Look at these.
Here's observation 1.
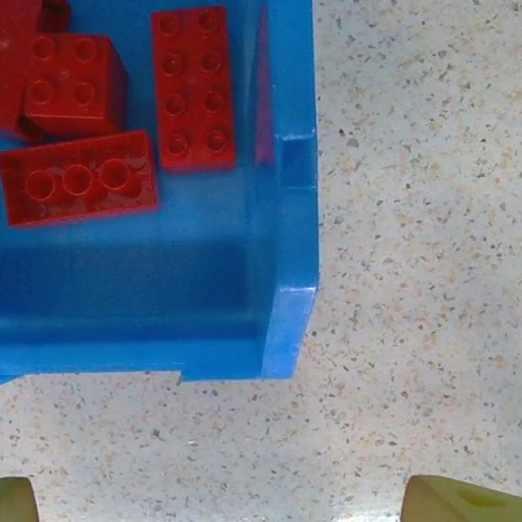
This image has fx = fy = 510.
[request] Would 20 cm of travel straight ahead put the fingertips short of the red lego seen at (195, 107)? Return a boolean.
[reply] False
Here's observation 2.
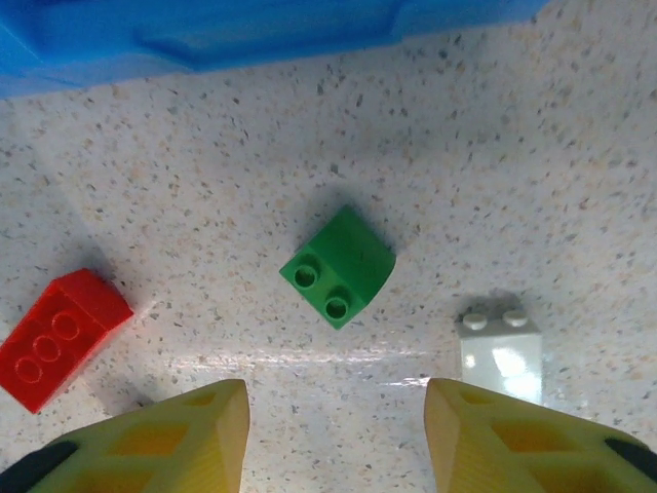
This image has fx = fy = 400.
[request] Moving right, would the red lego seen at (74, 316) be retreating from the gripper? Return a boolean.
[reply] False
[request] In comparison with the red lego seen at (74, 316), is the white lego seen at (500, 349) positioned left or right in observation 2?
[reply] right
